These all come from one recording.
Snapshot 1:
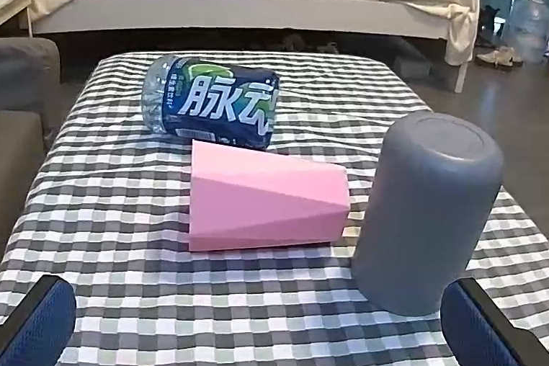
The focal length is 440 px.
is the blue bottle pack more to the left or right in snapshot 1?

left

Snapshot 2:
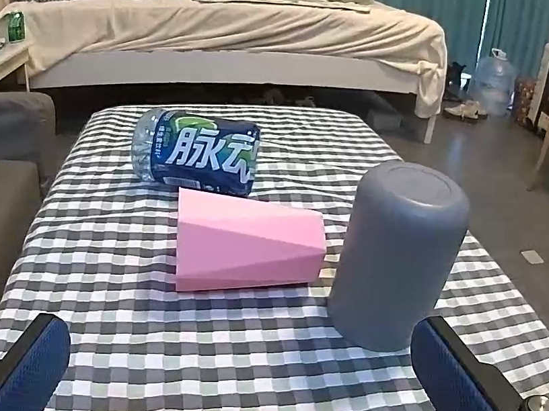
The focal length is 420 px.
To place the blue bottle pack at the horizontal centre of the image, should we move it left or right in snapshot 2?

right

